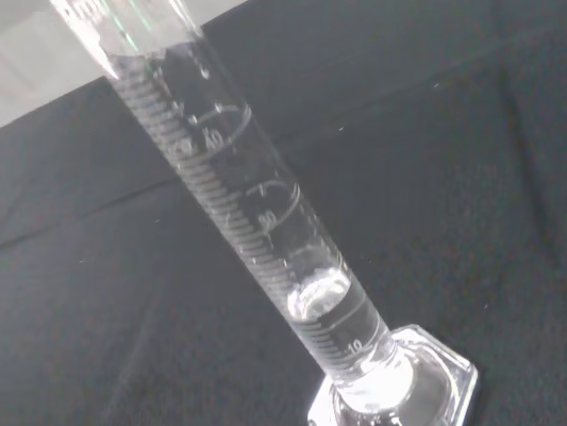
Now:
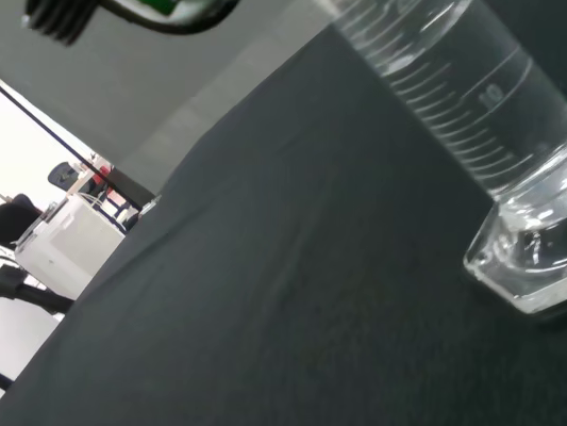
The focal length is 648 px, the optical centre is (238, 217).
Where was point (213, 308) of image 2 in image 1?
[48, 379]
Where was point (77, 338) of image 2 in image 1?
out of view
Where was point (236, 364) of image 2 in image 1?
out of view
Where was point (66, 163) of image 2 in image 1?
out of view
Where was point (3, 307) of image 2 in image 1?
out of view
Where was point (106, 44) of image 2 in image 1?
out of view
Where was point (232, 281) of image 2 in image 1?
[68, 353]
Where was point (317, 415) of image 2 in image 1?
out of view
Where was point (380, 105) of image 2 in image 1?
hidden
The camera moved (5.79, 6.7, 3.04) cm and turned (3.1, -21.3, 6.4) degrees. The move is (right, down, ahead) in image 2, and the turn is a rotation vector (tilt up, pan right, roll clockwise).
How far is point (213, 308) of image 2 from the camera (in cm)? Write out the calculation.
In image 1: (48, 379)
Lens distortion: small
Without the rotation = (48, 379) rotated by (-3.1, 21.3, -6.4) degrees = (314, 418)
Parallax in y = 418 − 308 = 110 px
Pixels from centre = 418 − 217 = 201 px
Depth = (focal length × move down − pixels from centre × move ahead) ÷ parallax = (648 × 6.7 − 201 × 3.04) ÷ 110 = (4341.6 − 611.04) ÷ 110 = 3730.56 ÷ 110 = 33.9 cm
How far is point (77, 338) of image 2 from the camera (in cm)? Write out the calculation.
In image 1: out of view, so can't triangulate
Depth ≈ 57.2 cm
